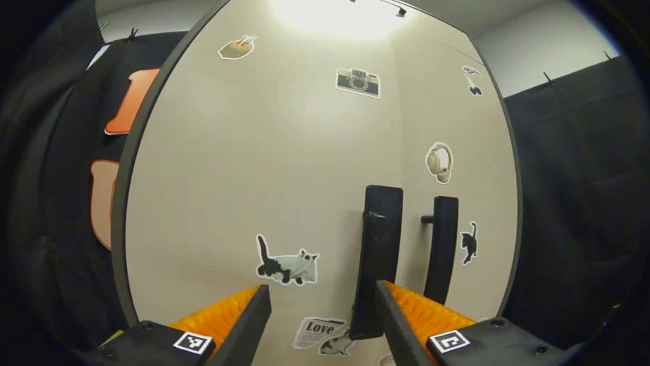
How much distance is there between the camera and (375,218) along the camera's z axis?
16.0 centimetres

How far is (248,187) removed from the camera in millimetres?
177

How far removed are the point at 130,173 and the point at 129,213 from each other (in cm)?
4.2

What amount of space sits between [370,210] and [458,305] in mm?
219

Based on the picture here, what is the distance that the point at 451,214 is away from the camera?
183 millimetres

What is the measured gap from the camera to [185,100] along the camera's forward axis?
0.576ft

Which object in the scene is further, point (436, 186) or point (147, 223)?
point (436, 186)

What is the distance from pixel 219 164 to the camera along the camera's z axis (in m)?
0.174

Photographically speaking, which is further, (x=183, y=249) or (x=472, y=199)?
(x=472, y=199)

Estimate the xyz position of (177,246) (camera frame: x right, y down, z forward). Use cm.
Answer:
(-12.3, 6.0, 15.1)

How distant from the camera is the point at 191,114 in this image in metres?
0.175

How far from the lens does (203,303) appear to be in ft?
0.482

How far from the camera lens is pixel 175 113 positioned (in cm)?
17.1

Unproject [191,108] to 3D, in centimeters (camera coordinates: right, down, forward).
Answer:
(-12.6, -8.1, 17.6)

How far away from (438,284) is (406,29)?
42.1 centimetres

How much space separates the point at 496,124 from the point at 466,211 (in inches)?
7.80

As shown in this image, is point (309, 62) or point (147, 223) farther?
point (309, 62)

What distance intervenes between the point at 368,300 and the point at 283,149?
15.6 centimetres

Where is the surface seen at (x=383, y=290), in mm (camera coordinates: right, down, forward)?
(39, 81, 130)

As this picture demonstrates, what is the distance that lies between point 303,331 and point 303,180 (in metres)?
0.159

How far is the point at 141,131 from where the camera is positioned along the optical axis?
0.517 feet
